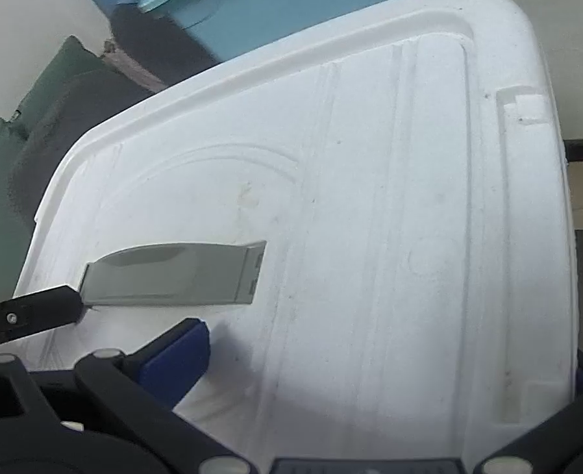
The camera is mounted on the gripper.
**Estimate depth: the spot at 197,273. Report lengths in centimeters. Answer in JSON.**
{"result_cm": 16.8}

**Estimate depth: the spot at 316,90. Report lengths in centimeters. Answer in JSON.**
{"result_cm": 18.0}

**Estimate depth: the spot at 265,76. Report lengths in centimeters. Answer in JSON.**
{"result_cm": 19.9}

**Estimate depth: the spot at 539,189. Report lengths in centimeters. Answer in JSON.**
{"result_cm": 10.3}

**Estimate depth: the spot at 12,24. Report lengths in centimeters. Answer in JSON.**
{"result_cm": 146.0}

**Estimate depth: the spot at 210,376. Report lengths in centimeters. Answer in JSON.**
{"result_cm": 14.6}

